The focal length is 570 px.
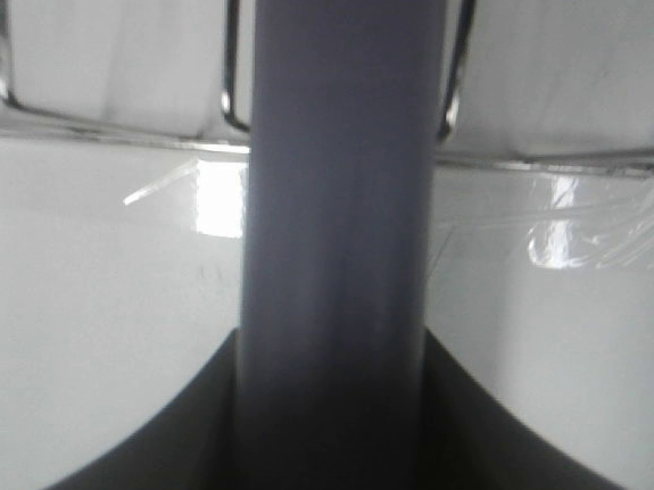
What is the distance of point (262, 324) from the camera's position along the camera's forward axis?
0.323 ft

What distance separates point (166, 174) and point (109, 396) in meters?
0.090

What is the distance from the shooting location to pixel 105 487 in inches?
2.59

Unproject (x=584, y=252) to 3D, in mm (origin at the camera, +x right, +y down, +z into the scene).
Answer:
(89, 3, 199)

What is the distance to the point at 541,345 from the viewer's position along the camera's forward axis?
207 mm

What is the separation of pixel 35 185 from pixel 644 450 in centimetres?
24.2

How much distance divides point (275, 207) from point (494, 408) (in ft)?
0.154

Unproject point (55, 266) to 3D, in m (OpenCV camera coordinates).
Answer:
(-0.102, 0.008, 0.216)

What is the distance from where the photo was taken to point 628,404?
209 mm

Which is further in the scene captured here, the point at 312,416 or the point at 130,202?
the point at 130,202

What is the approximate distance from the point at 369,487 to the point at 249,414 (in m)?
0.023

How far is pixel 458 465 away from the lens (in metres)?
0.076

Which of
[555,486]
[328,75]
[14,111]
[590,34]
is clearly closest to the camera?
[555,486]

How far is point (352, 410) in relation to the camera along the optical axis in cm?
9.7

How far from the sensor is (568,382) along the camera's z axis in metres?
0.209

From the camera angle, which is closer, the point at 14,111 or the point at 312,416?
the point at 312,416

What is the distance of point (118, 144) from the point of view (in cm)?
20.4

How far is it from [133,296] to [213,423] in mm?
146

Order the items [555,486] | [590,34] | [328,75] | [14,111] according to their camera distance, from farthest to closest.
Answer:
[14,111], [590,34], [328,75], [555,486]

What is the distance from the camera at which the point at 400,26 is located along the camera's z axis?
94 millimetres

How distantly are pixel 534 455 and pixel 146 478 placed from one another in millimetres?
48

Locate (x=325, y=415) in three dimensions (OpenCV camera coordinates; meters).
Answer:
(0.000, 0.029, 0.097)

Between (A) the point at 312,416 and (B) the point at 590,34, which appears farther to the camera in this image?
(B) the point at 590,34
